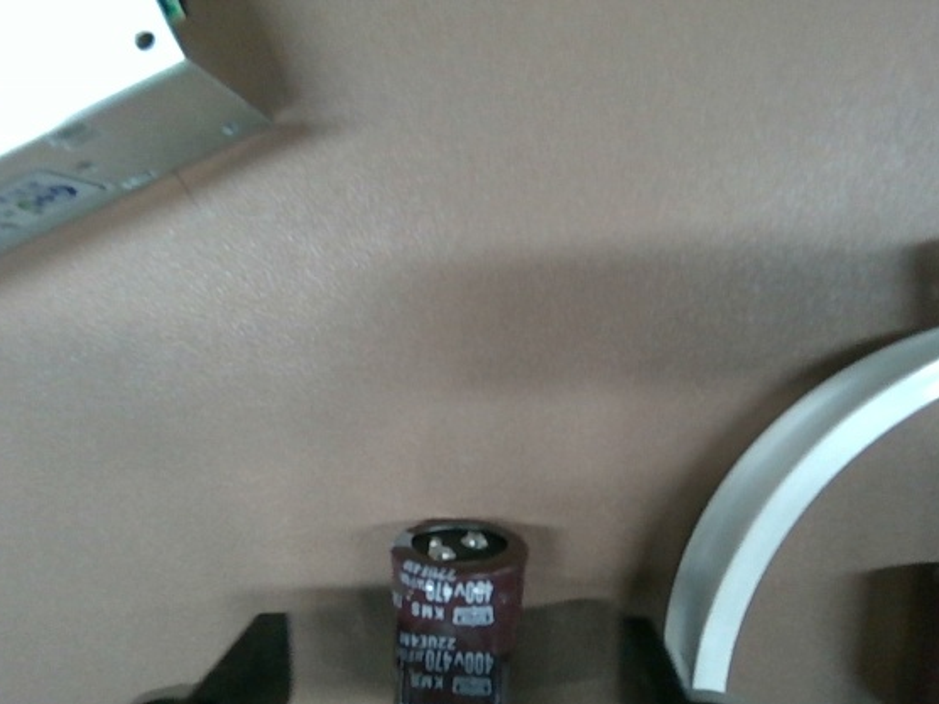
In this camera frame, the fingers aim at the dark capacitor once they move up.
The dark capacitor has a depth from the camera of 0.134 meters.
